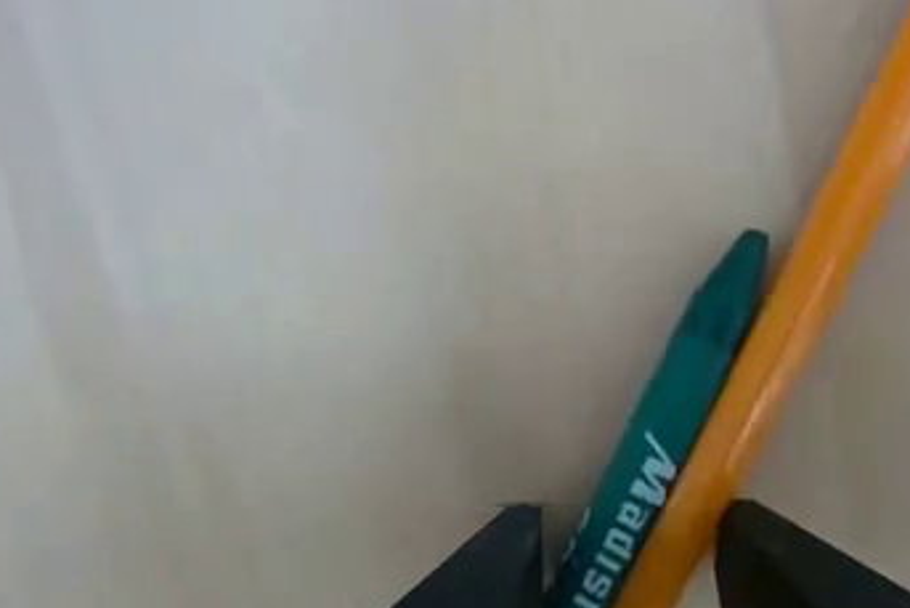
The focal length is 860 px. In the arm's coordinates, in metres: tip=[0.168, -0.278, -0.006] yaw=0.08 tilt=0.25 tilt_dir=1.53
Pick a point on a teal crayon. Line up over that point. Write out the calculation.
Teal crayon: at (688, 378)
Where the gripper would land: (625, 548)
Offset right in the picture: about 0.007 m
Offset up in the picture: about 0.022 m
Picture right, in the arm's axes = (cos(yaw), sin(yaw)) = (cos(0.08), sin(0.08)) = (0.997, 0.080)
Picture up, in the arm's axes = (-sin(yaw), cos(yaw)) = (-0.080, 0.997)
Move = offset right * picture right + offset up * picture up = 0.007 * (0.997, 0.080) + 0.022 * (-0.080, 0.997) = (0.005, 0.022) m
Target = tip + move = (0.168, -0.278) + (0.005, 0.022) = (0.173, -0.256) m
Distance to move = sqrt(0.005^2 + 0.022^2) = 0.023 m
Lined up before moving (within 0.02 m)? 0.023 >= 0.02, so no
